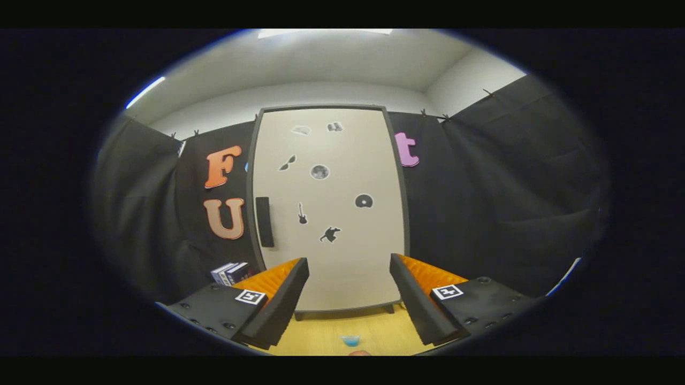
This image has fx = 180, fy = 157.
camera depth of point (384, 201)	0.446 m
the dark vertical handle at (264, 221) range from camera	0.362 m
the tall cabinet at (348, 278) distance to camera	0.420 m
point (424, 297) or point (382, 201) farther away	point (382, 201)
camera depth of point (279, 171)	0.406 m
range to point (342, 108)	0.460 m
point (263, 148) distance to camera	0.406 m
